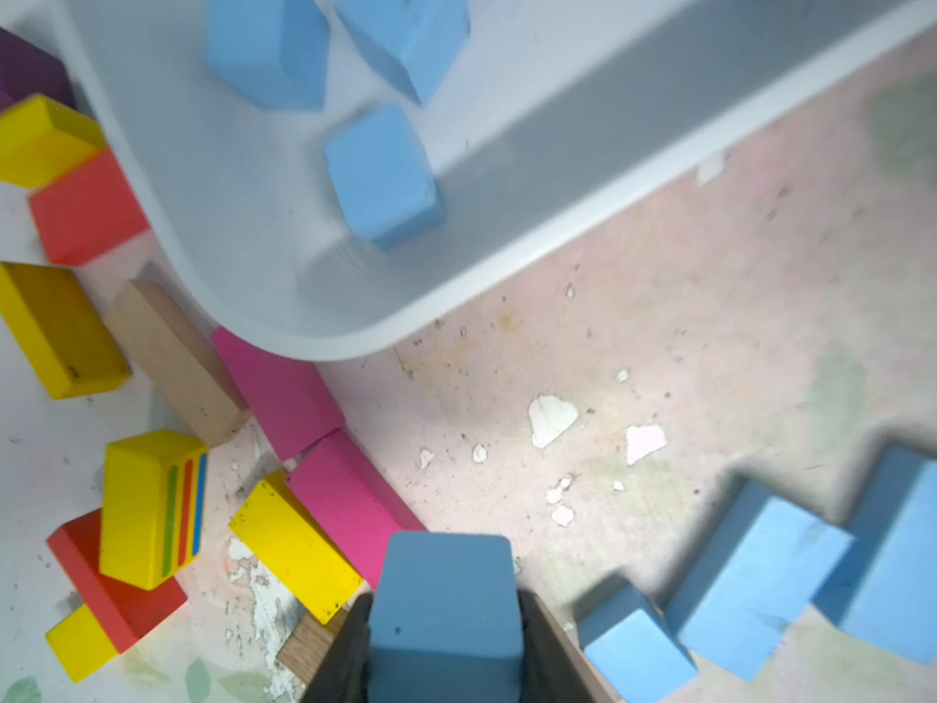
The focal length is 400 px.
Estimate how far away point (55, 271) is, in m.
0.196
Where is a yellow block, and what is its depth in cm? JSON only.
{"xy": [53, 320], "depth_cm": 18.5}
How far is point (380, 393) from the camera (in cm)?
17.7
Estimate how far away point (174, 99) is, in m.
0.143
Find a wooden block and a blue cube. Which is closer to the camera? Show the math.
Wooden block: at (149, 324), depth ≈ 18.5 cm
Blue cube: at (771, 553), depth ≈ 14.2 cm
Comparison: 14.2 < 18.5
Answer: blue cube
